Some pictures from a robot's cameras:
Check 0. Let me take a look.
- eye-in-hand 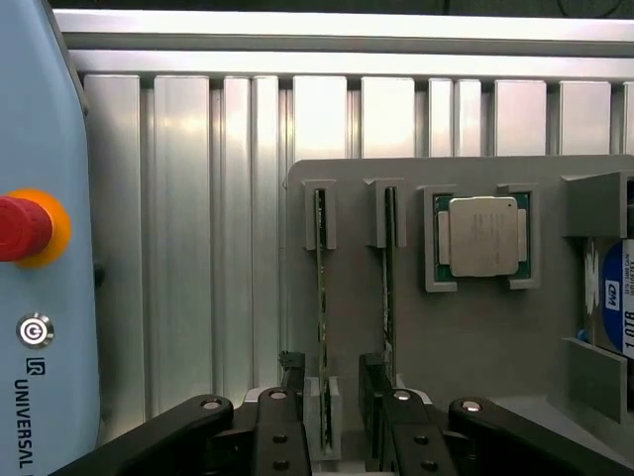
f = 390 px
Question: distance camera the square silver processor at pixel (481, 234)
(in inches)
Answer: Around 8.3 inches

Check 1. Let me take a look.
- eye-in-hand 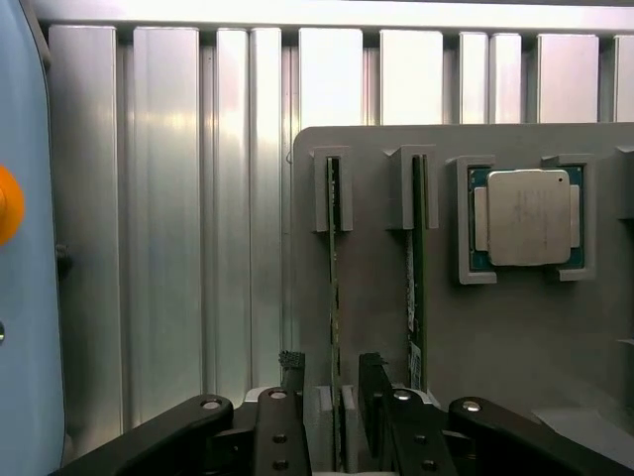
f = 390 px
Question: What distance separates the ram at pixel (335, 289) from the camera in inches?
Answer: Around 6.6 inches

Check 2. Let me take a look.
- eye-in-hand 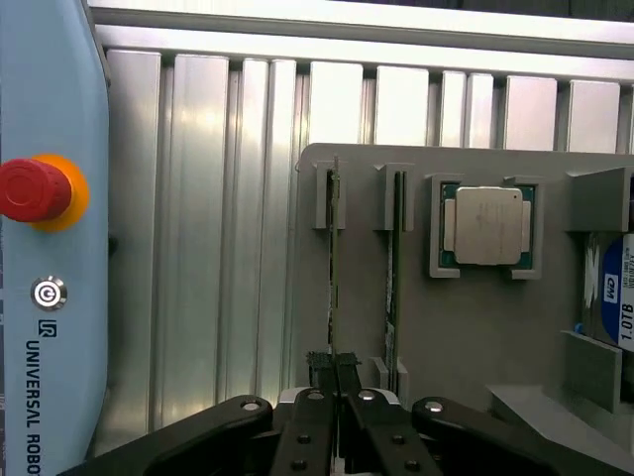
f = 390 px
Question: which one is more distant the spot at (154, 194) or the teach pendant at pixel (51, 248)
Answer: The spot at (154, 194)

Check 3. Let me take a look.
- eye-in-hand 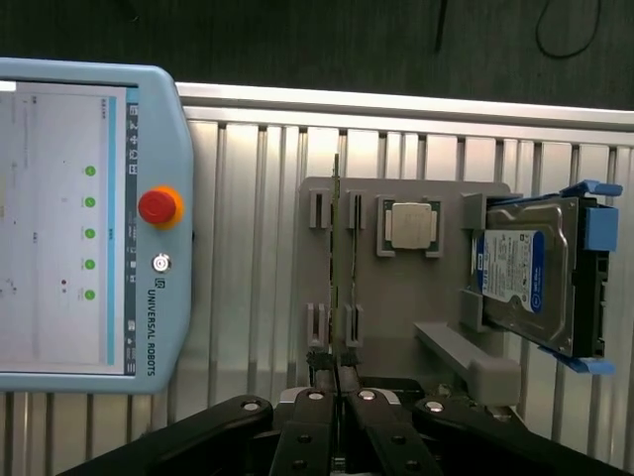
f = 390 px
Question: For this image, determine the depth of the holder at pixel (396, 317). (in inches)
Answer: Around 15.2 inches

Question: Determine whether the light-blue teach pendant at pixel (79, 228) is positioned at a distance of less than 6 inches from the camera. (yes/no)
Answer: No

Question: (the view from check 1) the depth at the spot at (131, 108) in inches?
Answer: Around 7.5 inches

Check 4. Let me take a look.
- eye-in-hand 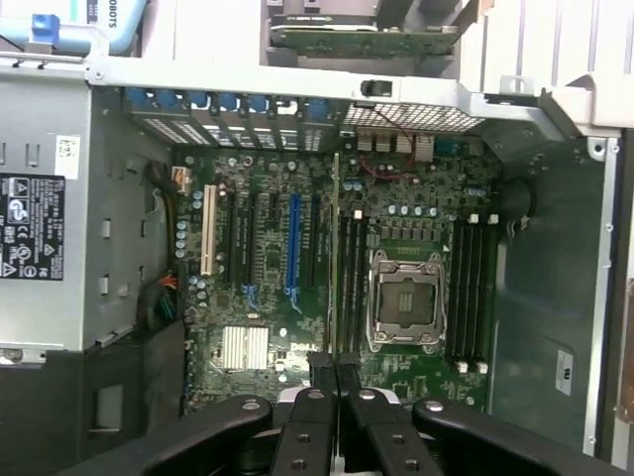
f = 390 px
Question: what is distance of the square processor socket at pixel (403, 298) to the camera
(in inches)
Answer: Around 15.4 inches

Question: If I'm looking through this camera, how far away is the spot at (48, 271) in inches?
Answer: Around 9.3 inches

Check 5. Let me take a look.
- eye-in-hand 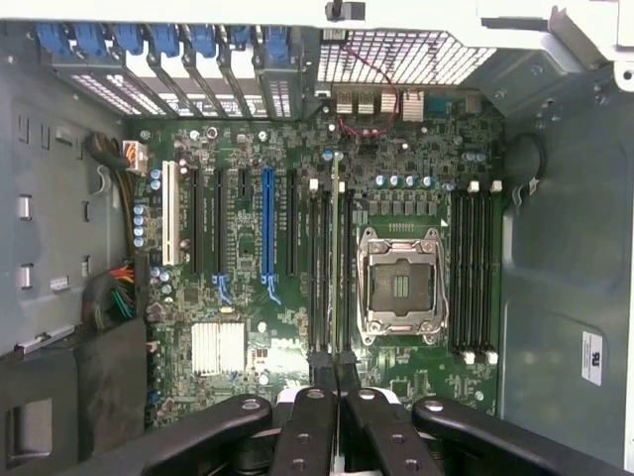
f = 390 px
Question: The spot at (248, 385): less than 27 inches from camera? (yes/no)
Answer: Yes

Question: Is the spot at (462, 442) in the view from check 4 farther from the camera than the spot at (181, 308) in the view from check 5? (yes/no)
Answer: No

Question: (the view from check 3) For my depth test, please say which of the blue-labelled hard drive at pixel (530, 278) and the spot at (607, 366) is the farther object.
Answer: The blue-labelled hard drive at pixel (530, 278)

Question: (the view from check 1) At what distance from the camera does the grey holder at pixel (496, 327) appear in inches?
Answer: Around 7.4 inches

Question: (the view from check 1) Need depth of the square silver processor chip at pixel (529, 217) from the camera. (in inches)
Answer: Around 6.8 inches

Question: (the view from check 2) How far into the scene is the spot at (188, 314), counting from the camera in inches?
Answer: Around 9.2 inches

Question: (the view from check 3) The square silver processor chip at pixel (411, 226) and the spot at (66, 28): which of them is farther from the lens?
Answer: The spot at (66, 28)

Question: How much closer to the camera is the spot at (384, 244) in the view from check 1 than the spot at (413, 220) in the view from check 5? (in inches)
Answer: 6.2 inches

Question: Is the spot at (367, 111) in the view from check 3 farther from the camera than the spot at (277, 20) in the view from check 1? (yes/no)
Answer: Yes

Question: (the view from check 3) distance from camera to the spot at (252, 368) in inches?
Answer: Around 15.4 inches

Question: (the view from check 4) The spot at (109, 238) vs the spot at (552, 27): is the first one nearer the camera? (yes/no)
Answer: Yes

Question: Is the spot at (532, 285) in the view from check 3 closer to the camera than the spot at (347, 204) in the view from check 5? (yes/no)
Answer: Yes

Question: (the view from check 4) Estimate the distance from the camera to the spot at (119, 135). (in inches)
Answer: Around 10.7 inches

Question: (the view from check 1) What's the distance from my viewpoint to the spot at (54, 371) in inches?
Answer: Around 6.2 inches

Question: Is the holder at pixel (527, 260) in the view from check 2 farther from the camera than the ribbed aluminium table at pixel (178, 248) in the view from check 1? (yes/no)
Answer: Yes

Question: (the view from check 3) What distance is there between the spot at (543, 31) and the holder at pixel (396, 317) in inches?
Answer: Around 53.7 inches

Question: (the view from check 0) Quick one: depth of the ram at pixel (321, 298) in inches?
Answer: Around 8.0 inches

